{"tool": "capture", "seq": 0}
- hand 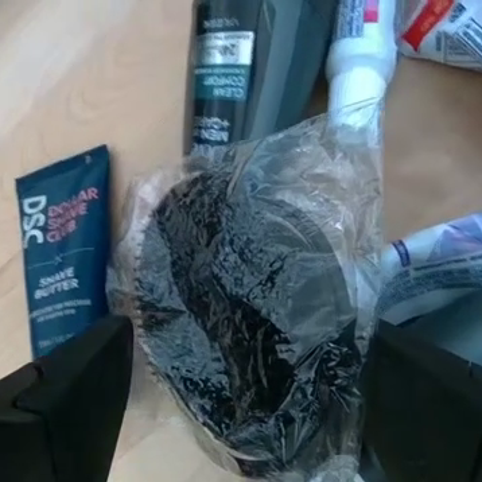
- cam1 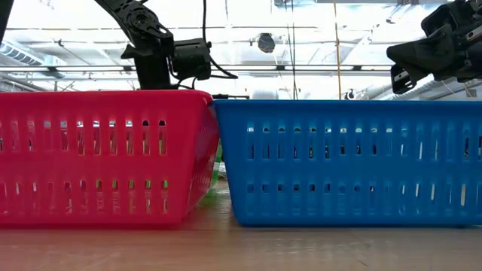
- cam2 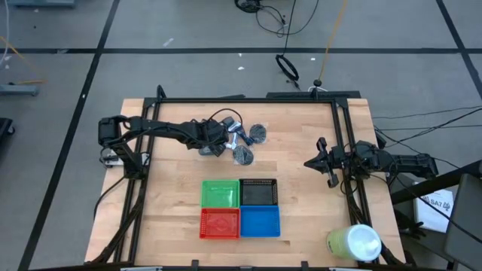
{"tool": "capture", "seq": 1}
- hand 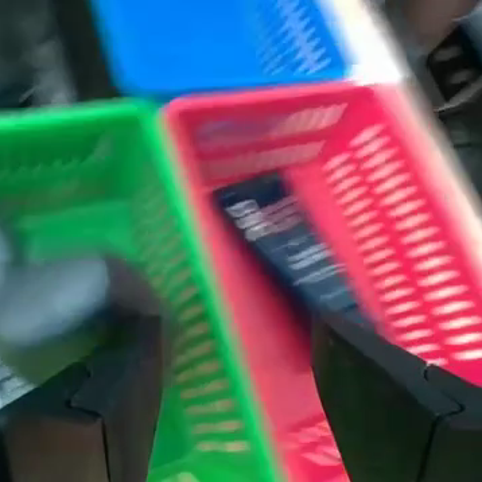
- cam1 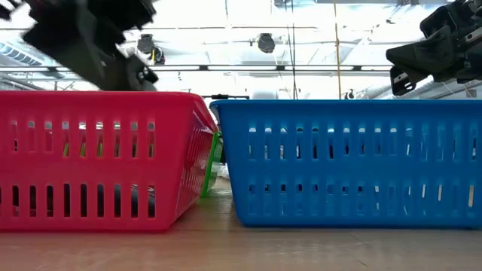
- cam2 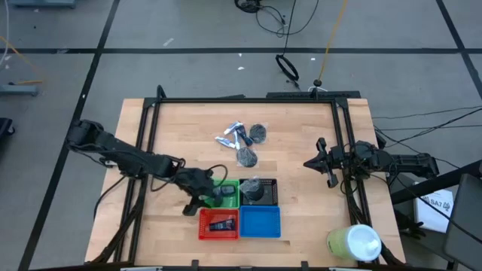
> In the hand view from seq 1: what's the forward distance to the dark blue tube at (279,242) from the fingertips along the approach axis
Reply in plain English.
Looking down the gripper's axis, the fingertips are behind the dark blue tube at (279,242) by 9.6 centimetres.
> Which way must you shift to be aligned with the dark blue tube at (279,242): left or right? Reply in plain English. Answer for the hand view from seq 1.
To bring the tool in line with the dark blue tube at (279,242), nudge it right.
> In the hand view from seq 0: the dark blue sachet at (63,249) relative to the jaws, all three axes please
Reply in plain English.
Expressed in the hand's own frame, the displacement to the dark blue sachet at (63,249) is 5.8 centimetres to the left, 0.1 centimetres up and 5.1 centimetres forward.
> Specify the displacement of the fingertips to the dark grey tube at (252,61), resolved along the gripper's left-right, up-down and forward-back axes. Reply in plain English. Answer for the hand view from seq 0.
The three-part move needed to put the fingertips on the dark grey tube at (252,61) is 0.6 centimetres to the right, 6.3 centimetres up and 4.0 centimetres forward.
